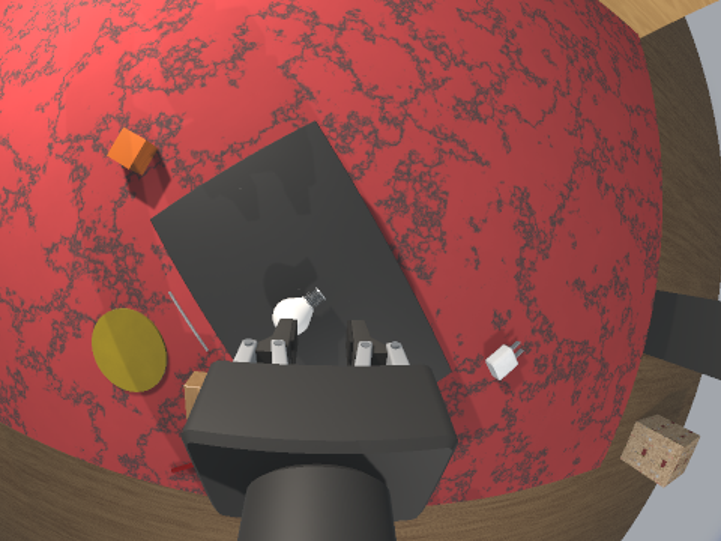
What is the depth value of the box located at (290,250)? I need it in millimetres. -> It's 243 mm away.
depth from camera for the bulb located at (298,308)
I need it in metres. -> Around 0.224 m.
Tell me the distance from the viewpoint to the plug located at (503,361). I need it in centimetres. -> Roughly 34.2 cm from the viewpoint.
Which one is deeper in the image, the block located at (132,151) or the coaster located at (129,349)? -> the coaster
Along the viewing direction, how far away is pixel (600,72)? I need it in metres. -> 0.378 m or so.
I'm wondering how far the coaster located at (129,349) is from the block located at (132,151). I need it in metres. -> Somewhere around 0.196 m.
